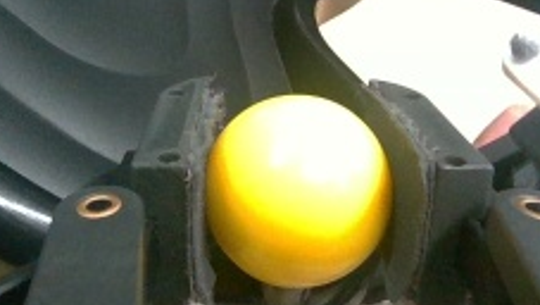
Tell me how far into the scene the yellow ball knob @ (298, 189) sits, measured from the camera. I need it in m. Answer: It's roughly 0.084 meters from the lens.
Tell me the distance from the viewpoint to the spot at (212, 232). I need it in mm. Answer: Looks like 91 millimeters.
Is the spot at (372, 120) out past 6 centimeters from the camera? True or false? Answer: True
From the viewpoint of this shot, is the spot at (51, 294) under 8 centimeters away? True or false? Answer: True
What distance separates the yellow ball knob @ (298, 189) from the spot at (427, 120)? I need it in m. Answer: My estimate is 0.026 meters.
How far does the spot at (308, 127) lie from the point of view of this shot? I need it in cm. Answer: Its depth is about 8.9 centimeters.
